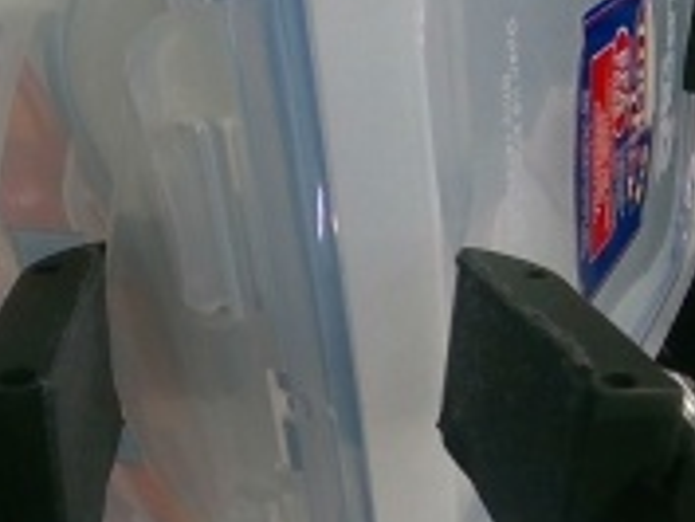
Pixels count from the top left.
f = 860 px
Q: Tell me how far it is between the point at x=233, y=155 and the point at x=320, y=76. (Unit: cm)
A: 1.2 centimeters.
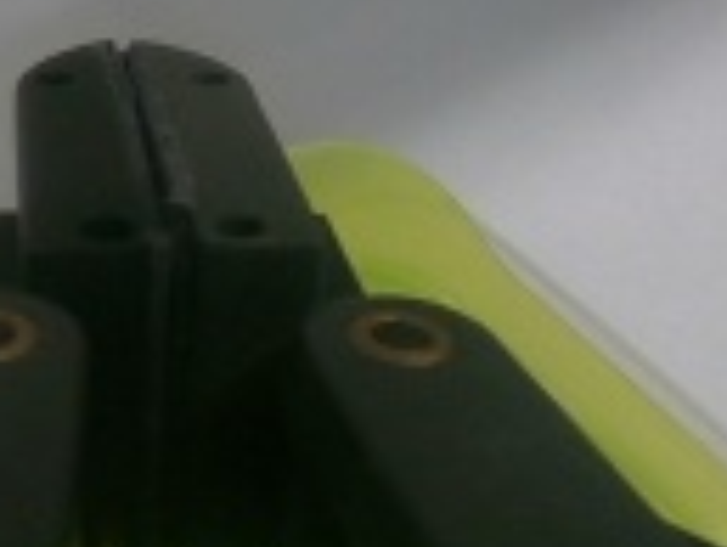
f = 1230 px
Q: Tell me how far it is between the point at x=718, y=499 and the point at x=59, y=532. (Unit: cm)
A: 15.3 centimeters.
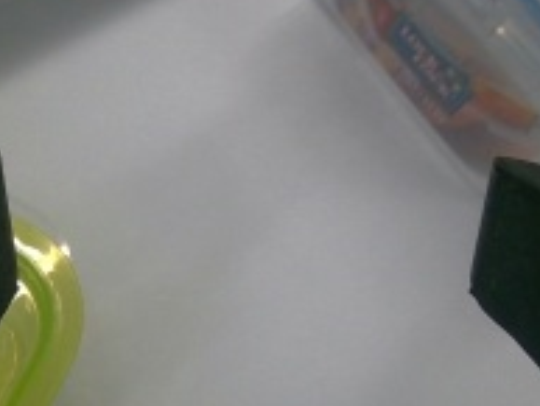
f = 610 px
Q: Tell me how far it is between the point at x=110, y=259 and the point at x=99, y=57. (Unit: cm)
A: 7.1 centimeters.
